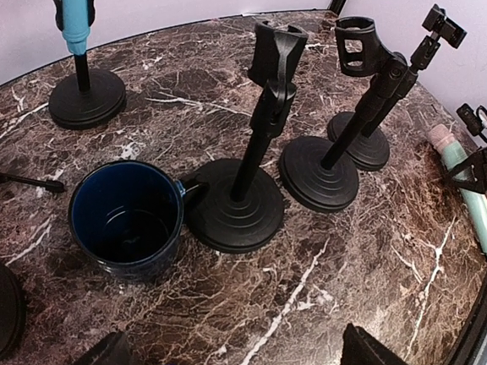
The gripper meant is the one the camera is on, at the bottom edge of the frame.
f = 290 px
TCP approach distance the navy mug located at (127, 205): 17.3 centimetres
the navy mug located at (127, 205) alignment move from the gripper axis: 10.0 centimetres left, 2.9 centimetres down
